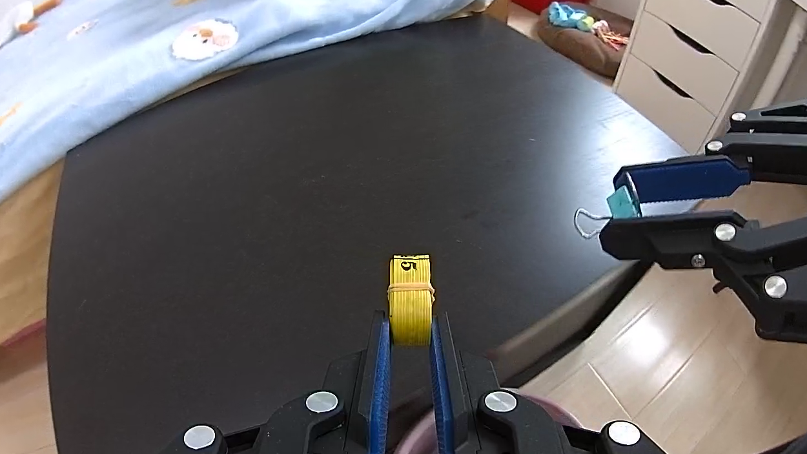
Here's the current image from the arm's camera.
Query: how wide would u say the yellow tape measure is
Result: ~0.5 in.
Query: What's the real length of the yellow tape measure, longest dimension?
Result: ~1.1 in.
